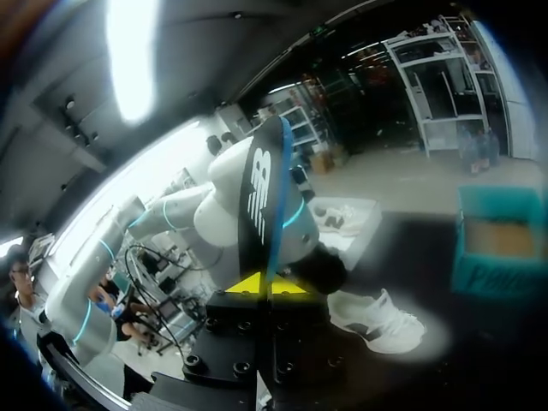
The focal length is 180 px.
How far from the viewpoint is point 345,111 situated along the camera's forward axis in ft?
12.79

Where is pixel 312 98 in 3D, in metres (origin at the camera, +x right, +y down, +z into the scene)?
(0.811, -2.014, 2.861)

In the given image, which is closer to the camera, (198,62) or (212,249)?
(212,249)

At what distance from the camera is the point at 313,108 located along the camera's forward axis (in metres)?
2.90

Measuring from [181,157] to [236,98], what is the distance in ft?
7.57

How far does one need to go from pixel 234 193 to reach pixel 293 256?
0.431ft

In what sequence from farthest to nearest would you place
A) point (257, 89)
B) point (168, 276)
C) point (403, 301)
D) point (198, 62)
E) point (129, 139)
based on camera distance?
point (257, 89)
point (129, 139)
point (198, 62)
point (168, 276)
point (403, 301)

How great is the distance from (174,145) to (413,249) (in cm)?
481.5

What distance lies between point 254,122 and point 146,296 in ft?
16.49

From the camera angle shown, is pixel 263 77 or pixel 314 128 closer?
pixel 314 128

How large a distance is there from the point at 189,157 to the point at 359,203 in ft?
14.34

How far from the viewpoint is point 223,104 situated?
4561 mm

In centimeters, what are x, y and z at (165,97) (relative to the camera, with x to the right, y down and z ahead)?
(-230.4, -245.0, 303.0)

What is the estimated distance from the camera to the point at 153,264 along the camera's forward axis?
2831 millimetres

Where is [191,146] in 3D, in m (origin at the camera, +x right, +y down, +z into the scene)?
(-1.979, -1.531, 4.176)

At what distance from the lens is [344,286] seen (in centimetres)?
51.9

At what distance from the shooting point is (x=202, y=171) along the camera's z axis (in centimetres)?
432.5

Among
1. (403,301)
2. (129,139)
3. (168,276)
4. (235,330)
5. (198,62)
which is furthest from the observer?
(129,139)

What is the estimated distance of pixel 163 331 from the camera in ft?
4.39

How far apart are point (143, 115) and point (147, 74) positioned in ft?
9.80

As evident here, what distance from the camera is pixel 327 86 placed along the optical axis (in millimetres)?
3824

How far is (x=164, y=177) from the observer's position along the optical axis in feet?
12.60

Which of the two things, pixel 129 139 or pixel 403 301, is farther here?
pixel 129 139
